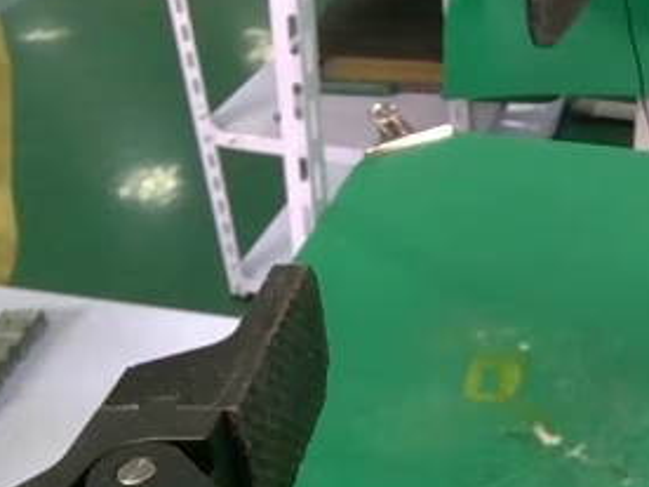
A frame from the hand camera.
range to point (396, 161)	82 cm.
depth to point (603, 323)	63 cm.
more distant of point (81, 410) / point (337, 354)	Point (81, 410).
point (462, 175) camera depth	80 cm.
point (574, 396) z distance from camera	58 cm.
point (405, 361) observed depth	62 cm.
